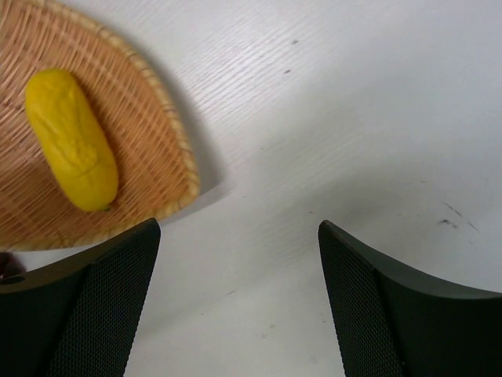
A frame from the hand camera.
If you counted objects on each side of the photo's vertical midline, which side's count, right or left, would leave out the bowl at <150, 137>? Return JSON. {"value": "right"}
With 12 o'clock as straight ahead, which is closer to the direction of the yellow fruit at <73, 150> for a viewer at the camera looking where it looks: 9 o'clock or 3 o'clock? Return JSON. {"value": "9 o'clock"}
